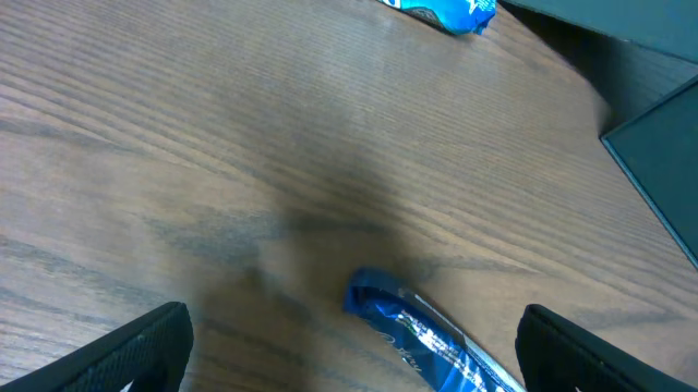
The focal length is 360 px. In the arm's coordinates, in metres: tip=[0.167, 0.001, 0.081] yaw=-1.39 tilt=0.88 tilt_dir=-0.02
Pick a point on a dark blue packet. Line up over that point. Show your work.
Dark blue packet: at (436, 343)
Where the gripper would land: (302, 333)
Error right in the picture ≈ 0.067 m
Error up in the picture ≈ -0.004 m
Picture right, in the arm's axes = (cos(yaw), sin(yaw)) = (cos(-1.39), sin(-1.39)) = (0.180, -0.984)
Picture up, in the arm's axes = (-sin(yaw), cos(yaw)) = (0.984, 0.180)
Move = error right * picture right + error up * picture up = 0.067 * (0.180, -0.984) + (-0.004) * (0.984, 0.180) = (0.008, -0.067) m
New position = tip + move = (0.167, 0.001) + (0.008, -0.067) = (0.175, -0.066) m
Distance to move = sqrt(0.008^2 + (-0.067)^2) = 0.067 m
Lined up to begin with (within 0.02 m)? 0.067 >= 0.02, so no
